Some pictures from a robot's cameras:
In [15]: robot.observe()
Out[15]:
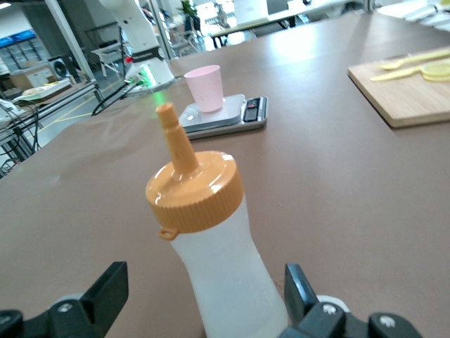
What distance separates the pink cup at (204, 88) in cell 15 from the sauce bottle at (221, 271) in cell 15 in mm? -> ~460 mm
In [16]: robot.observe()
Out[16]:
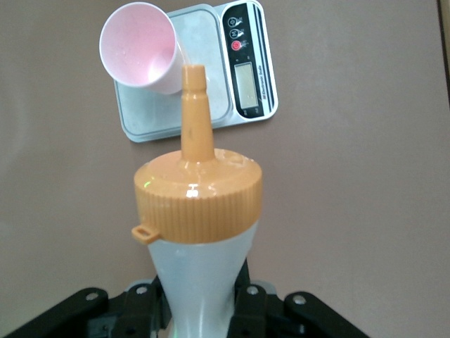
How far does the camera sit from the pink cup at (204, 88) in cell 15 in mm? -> ~555 mm
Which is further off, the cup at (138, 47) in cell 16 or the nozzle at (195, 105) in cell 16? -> The cup
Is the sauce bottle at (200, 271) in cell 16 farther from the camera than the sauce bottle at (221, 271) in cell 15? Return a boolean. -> False
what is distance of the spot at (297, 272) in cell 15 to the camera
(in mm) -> ~134 mm
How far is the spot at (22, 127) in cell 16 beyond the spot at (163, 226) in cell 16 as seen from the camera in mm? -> ~322 mm
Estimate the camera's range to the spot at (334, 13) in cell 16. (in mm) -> ~334 mm
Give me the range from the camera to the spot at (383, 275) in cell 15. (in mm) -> ~236 mm
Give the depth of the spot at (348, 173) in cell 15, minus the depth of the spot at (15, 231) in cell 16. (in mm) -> -60 mm
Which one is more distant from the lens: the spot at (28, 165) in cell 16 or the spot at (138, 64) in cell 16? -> The spot at (28, 165) in cell 16
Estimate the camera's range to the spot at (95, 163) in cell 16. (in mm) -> ~397 mm
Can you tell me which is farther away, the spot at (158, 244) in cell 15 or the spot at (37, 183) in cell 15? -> The spot at (37, 183) in cell 15
